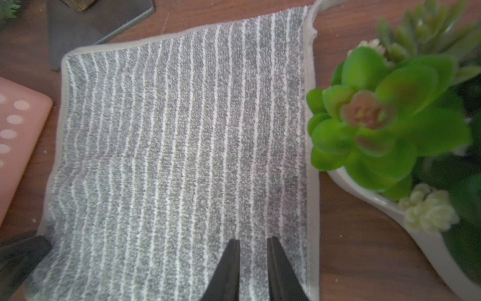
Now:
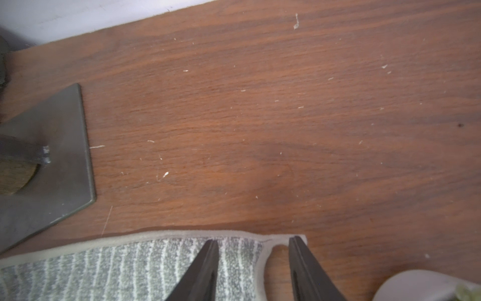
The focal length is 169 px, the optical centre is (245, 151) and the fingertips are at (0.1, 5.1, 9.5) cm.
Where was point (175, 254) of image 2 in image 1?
[228, 30]
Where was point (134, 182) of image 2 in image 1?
out of view
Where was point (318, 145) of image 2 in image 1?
out of view
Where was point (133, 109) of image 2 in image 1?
out of view
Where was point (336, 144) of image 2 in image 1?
out of view
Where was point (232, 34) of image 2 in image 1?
out of view
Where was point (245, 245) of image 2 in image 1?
[294, 14]
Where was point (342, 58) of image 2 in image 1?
out of view
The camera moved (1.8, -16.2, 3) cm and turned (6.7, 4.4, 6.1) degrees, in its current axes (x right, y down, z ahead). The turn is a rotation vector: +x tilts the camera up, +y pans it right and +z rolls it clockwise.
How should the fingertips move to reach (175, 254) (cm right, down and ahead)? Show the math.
In image 1: (228, 30)
Lens distortion: small, but non-square pixels can throw off triangulation
Estimated depth: about 13.8 cm
Right of the camera: about -5.8 cm
Down from the camera: about 7.9 cm
From the fingertips = (right, down, depth) - fingertips = (-5.8, 7.9, 13.8) - (0.1, 5.1, 9.5) = (-5.9, 2.8, 4.3) cm
Is that point where the fingertips would close? no
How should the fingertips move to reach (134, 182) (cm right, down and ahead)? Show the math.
In image 1: out of view, so can't triangulate
Estimated depth: about 16.9 cm
Right of the camera = (x - centre x) * depth / focal length = (134 - 245) * 16.9 / 169 = -11.1 cm
Down from the camera = (y - centre y) * depth / focal length = (182 - 151) * 16.9 / 169 = 3.1 cm
From the fingertips = (right, down, depth) - fingertips = (-11.1, 3.1, 16.9) - (0.1, 5.1, 9.5) = (-11.2, -2.0, 7.4) cm
Is that point where the fingertips would close? no
